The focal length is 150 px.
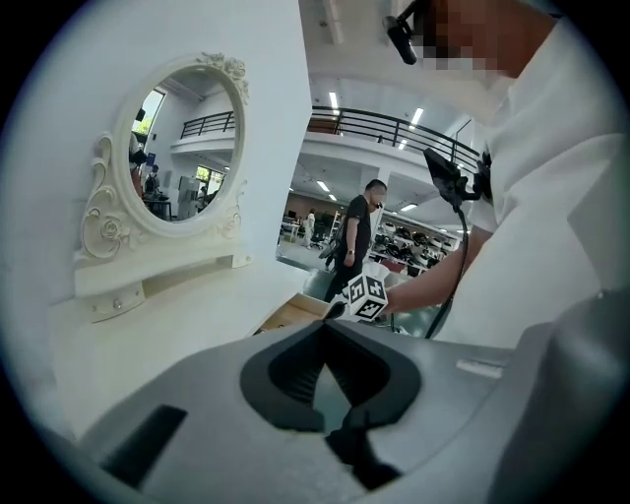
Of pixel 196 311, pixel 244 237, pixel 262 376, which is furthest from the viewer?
pixel 244 237

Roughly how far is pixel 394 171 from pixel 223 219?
3255 millimetres

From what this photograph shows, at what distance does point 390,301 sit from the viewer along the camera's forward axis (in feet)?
1.116

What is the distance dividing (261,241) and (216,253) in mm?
529

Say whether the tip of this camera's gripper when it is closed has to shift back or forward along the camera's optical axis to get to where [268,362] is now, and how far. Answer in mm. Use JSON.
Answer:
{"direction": "back", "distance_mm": 54}

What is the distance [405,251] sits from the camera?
10.022ft

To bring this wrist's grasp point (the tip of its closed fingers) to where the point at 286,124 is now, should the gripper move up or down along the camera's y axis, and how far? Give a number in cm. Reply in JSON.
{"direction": "up", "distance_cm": 94.9}

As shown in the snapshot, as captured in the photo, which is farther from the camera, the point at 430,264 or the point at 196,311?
the point at 430,264

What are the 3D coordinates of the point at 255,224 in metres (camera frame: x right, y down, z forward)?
(-0.417, -0.165, 0.930)

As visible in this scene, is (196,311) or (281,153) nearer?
(196,311)

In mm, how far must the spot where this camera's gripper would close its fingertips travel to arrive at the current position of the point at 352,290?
255

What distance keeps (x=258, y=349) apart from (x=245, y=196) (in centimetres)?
84.9

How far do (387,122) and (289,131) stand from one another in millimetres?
3337

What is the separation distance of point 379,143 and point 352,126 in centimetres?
90.7

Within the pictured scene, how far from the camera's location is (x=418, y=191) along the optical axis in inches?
127.47

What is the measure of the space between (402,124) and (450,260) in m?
4.109

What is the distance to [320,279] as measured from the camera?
315.2cm

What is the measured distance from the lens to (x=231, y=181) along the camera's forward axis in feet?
2.029

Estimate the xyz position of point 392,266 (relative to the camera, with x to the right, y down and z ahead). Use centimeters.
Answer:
(180.9, 40.4, 343.5)

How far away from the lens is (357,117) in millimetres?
2904

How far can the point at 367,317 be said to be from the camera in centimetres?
32.2

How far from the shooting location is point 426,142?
2568 millimetres

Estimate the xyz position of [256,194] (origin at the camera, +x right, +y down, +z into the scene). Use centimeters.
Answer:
(-37.9, -33.8, 83.6)

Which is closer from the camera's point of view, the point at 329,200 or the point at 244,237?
the point at 244,237

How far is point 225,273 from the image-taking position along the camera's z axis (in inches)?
23.80

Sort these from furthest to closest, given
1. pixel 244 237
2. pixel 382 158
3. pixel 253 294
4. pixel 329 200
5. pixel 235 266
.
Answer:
pixel 329 200 > pixel 382 158 > pixel 244 237 > pixel 235 266 > pixel 253 294

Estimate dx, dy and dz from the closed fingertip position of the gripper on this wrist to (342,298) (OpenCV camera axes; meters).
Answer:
(0.058, 0.086, 0.298)
